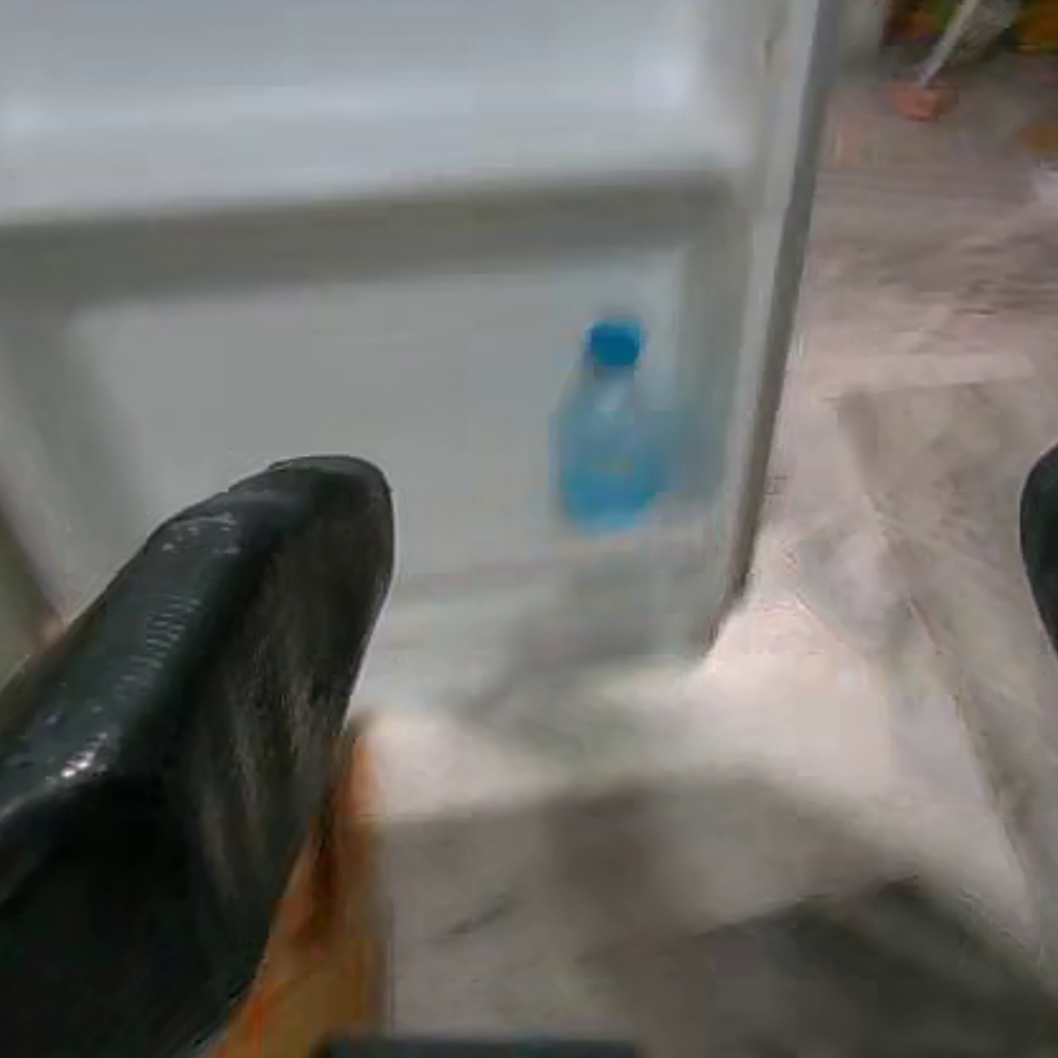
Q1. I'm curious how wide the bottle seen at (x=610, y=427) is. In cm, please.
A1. around 5.6 cm

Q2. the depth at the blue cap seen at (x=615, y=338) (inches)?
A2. around 19.8 in

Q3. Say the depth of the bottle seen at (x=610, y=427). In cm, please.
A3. around 53.3 cm

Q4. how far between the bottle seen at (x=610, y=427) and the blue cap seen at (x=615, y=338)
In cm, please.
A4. around 5.2 cm

